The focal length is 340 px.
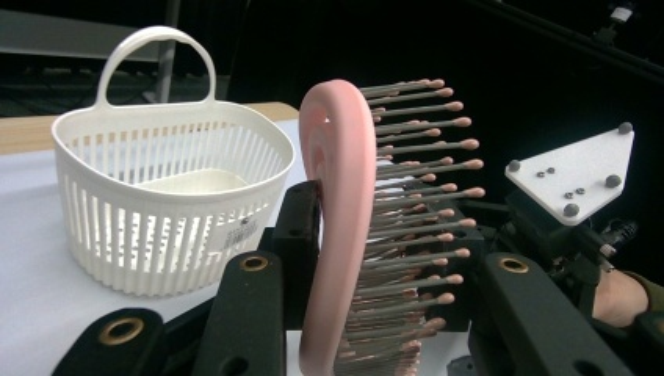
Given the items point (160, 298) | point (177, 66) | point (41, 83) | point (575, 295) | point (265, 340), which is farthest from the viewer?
point (177, 66)

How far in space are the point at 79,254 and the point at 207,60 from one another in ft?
0.55

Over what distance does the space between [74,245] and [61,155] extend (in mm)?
74

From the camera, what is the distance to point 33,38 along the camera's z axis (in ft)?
4.24

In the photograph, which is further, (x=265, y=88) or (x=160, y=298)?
(x=265, y=88)

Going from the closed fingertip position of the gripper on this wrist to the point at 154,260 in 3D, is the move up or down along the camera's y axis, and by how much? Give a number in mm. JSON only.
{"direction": "down", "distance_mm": 39}

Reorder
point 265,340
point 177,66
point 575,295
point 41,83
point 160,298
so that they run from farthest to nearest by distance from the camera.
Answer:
point 177,66 > point 41,83 > point 160,298 > point 575,295 > point 265,340

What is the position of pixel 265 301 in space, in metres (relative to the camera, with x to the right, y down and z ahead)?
(-0.012, 0.020, 0.061)

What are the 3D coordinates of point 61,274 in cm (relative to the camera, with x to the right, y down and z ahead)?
(-18.5, 6.0, 23.1)

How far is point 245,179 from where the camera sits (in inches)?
13.29

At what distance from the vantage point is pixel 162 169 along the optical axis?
0.974 feet

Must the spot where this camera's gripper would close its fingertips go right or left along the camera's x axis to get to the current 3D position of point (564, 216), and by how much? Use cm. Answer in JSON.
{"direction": "right", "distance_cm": 11.6}

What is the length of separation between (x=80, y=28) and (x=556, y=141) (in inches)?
73.56

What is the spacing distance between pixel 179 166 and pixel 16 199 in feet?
0.40

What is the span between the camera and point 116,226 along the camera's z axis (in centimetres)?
19.9

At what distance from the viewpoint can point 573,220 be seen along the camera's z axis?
180 millimetres

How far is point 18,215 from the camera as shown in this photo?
10.01 inches

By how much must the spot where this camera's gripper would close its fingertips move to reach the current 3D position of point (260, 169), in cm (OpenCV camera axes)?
(-7.8, -2.5, 21.1)

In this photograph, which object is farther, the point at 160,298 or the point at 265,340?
the point at 160,298

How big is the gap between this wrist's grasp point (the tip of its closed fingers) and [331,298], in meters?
0.05

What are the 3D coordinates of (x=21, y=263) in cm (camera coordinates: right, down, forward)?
(-20.9, 5.1, 22.7)

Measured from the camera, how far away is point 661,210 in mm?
1004

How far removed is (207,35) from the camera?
2.12 m

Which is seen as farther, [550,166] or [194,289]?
[194,289]

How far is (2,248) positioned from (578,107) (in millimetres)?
1345

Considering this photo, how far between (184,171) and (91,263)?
0.377ft

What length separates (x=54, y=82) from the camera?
1.64 meters
